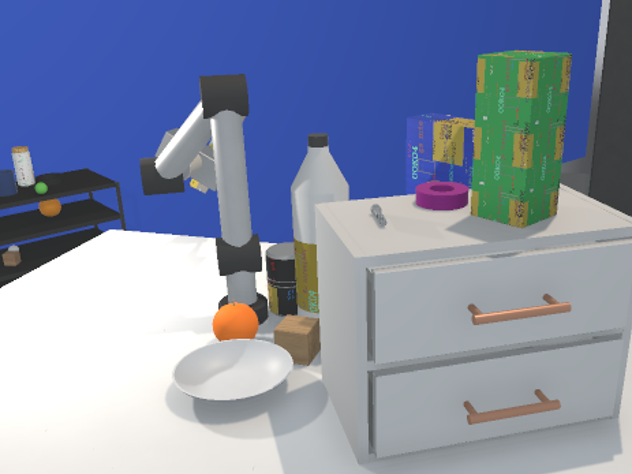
Is distance camera to the bowl at [232, 370] smaller than 0.52 m? Answer: no
How far is the box at [519, 135] located from point [404, 308]? Tell me briefly. Answer: From the box at [519, 135] to point [404, 308] it is 0.224 m.
How far off is the box at [519, 135] from whoever took this picture? Tell me briefly. Answer: Measured from the camera, the box at [519, 135] is 0.745 m away.
Does the block at [299, 338] fall at a range of less than 0.48 m from the camera? Answer: no
distance camera point [623, 258]
Tell me briefly. Answer: The distance from the camera to point [623, 258] is 0.761 m.
How far is the block at [299, 338] away from the bowl at [232, 370]? Tell me briefly. Answer: The distance of the block at [299, 338] from the bowl at [232, 370] is about 0.107 m.
